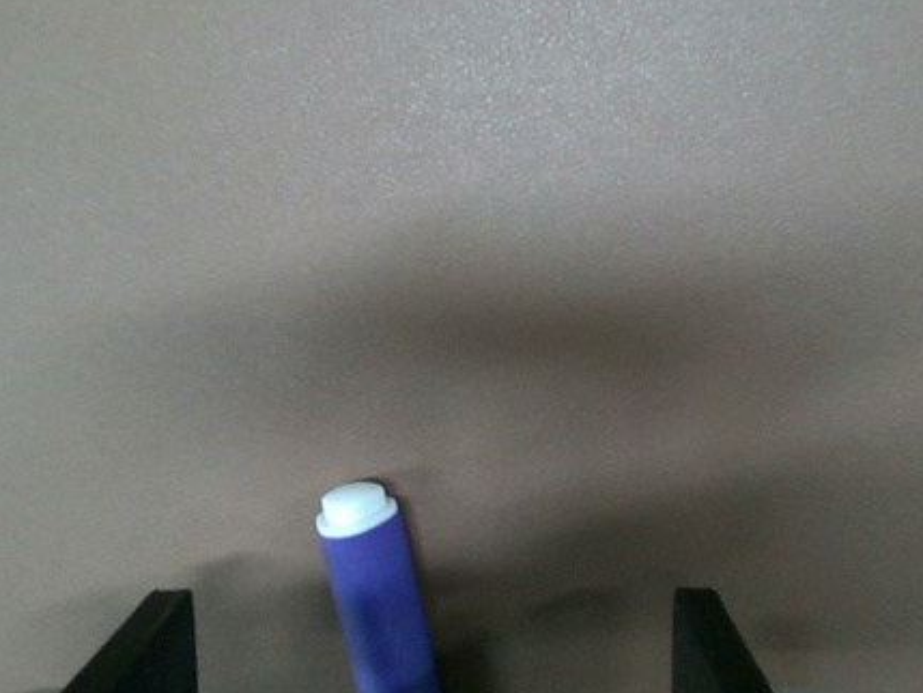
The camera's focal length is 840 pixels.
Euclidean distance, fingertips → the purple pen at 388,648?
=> 14 mm
